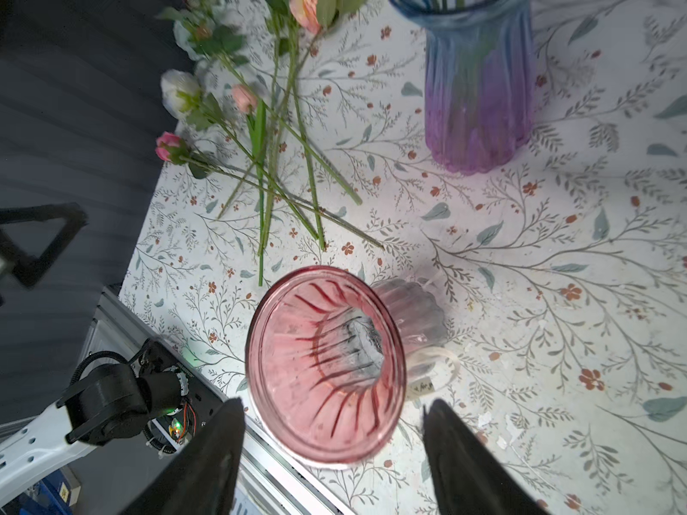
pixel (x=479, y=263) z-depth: 0.326 metres
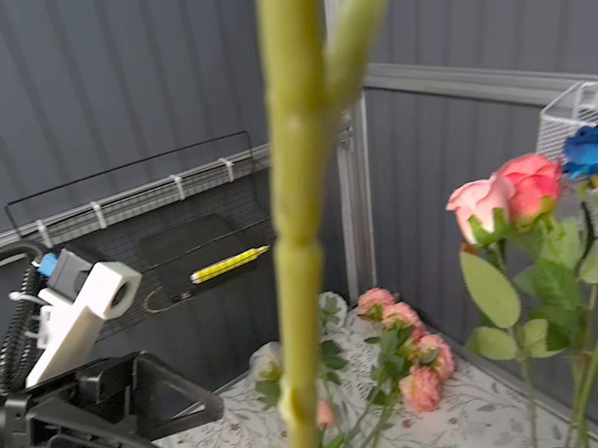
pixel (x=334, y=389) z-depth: 0.766 metres
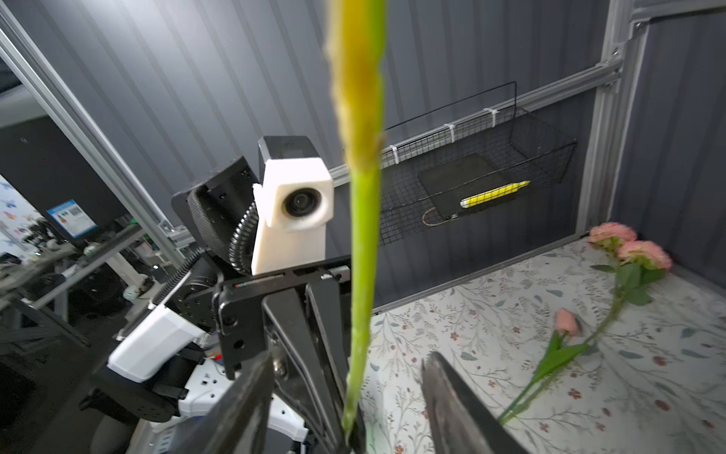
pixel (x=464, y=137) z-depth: 0.537 metres
